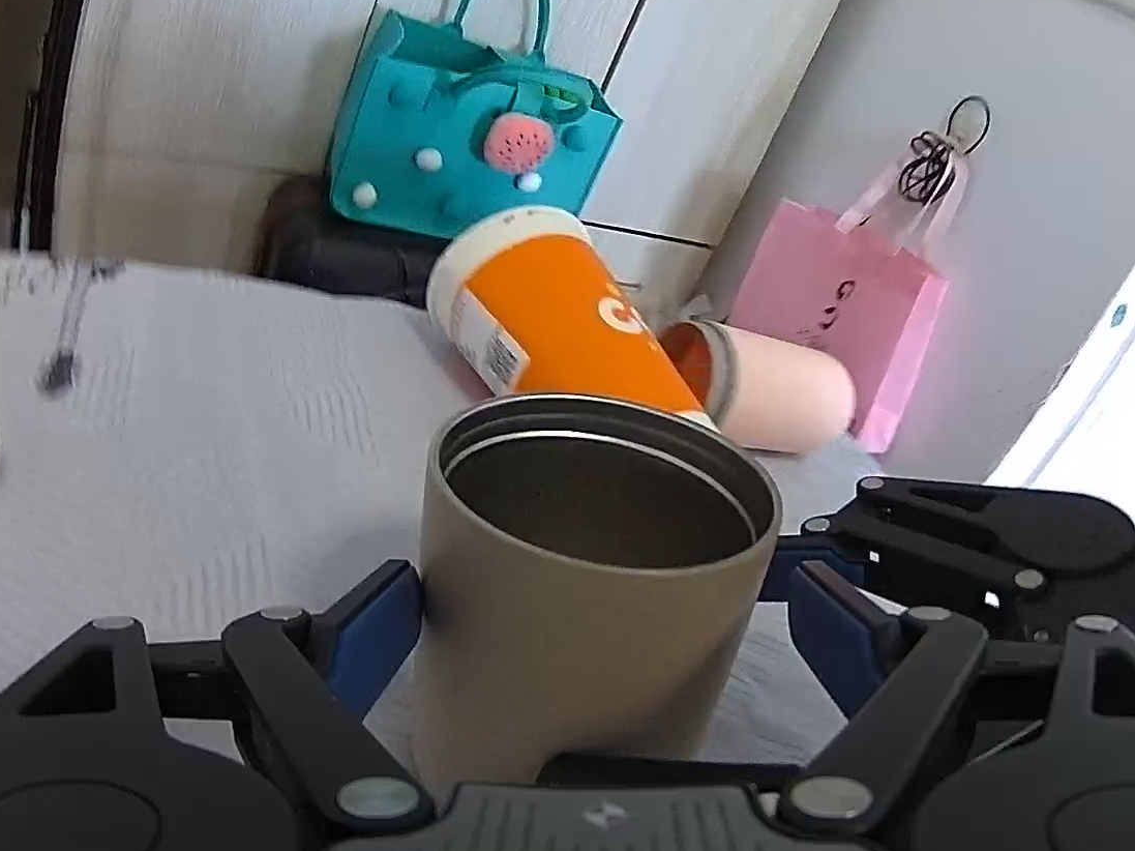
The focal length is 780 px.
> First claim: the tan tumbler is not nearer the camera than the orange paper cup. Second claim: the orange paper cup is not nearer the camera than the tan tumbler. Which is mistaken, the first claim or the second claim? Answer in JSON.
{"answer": "the first claim"}
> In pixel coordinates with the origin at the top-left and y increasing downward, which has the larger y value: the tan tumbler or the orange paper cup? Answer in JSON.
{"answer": "the tan tumbler"}
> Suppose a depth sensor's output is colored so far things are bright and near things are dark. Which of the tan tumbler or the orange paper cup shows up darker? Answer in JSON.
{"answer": "the tan tumbler"}
